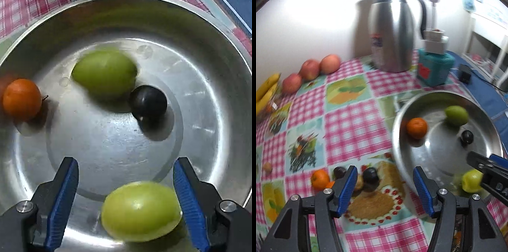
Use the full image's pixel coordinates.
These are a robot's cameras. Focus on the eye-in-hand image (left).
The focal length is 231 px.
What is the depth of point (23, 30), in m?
0.246
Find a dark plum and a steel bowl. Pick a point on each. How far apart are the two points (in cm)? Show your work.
Dark plum: at (148, 103), depth: about 16.2 cm
Steel bowl: at (238, 56), depth: about 15.0 cm
Offset across the image: about 7.4 cm
Depth offset = 16.2 - 15.0 = 1.2 cm
Total distance = sqrt(offset across the image^2 + depth offset^2) = sqrt(7.4^2 + 1.2^2) = 7.5 cm
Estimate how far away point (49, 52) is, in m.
0.210
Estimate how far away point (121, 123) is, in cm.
18.3
